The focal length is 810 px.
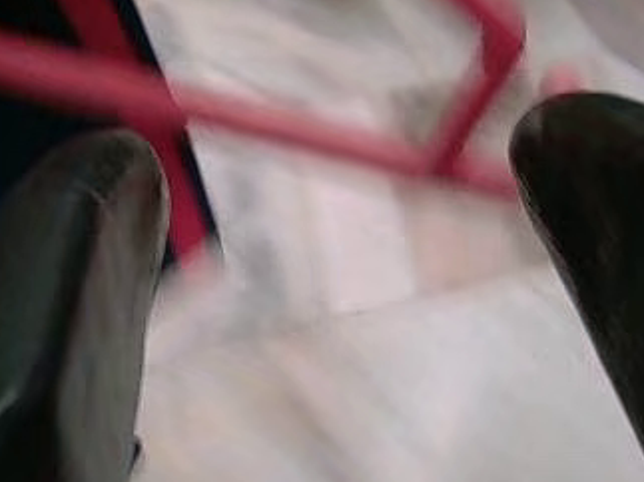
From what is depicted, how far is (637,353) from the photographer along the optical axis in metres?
0.077

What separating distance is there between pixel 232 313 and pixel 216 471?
0.166 meters

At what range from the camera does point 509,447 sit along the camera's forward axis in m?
0.826

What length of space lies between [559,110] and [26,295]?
64 millimetres

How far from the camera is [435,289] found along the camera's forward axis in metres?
0.900

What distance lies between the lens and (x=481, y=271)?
91.7cm

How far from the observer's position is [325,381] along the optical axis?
83.7cm

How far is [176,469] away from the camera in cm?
76.8

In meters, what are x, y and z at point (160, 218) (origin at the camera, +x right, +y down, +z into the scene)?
(-0.019, -0.003, 0.095)

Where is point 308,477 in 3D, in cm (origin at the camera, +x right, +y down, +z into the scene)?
(-1.5, 23.0, 78.9)

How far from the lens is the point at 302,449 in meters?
0.801

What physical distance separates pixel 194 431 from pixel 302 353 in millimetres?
138

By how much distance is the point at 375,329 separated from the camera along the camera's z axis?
34.24 inches

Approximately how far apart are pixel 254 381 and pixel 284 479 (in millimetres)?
101

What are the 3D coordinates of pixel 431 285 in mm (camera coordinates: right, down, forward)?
(121, 50, 901)

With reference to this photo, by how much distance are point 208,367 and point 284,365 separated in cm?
7.9

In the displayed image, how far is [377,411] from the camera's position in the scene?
2.724ft
